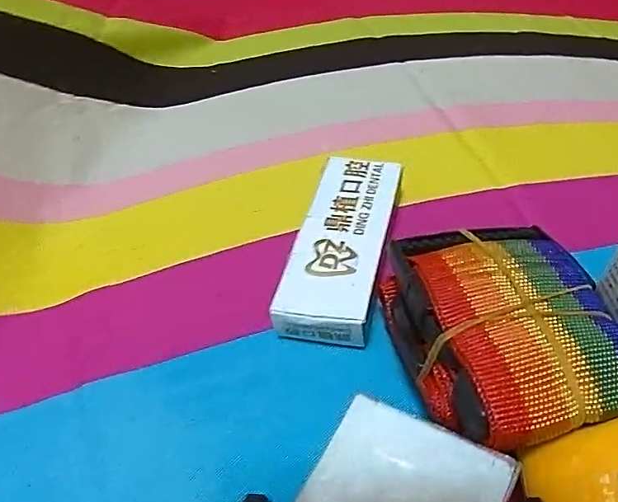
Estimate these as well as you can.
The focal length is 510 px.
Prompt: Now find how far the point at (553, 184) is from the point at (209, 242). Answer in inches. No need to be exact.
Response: The direct distance between the point at (209, 242) and the point at (553, 184) works out to 6 in.

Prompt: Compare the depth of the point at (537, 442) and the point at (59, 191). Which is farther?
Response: Between the point at (59, 191) and the point at (537, 442), the one that lies farther from the camera is the point at (59, 191).

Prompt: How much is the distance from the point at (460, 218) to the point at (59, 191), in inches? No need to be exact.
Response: As the crow flies, the point at (460, 218) to the point at (59, 191) is 7 in.

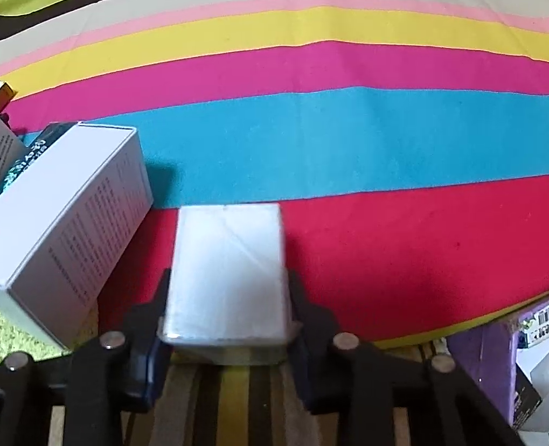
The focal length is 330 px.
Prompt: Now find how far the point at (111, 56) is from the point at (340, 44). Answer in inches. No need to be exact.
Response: The direct distance between the point at (340, 44) and the point at (111, 56) works out to 6 in.

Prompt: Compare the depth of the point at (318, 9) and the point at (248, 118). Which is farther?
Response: Between the point at (248, 118) and the point at (318, 9), the one that lies farther from the camera is the point at (318, 9).

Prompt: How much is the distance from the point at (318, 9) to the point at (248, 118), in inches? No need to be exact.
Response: As the crow flies, the point at (318, 9) to the point at (248, 118) is 5 in.

